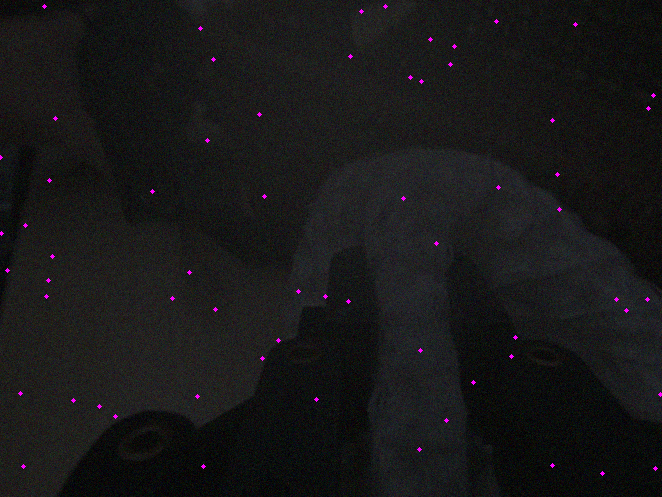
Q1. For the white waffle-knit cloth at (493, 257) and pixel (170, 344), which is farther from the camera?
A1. pixel (170, 344)

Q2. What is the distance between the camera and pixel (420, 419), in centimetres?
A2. 6.9 centimeters

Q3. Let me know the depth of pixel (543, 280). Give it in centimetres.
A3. 9.1 centimeters

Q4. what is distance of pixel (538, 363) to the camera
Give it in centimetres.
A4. 6.6 centimeters

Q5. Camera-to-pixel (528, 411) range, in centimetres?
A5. 5.8 centimeters

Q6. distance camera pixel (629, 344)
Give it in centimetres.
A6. 8.6 centimeters

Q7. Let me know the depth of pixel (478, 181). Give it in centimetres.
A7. 8.8 centimeters

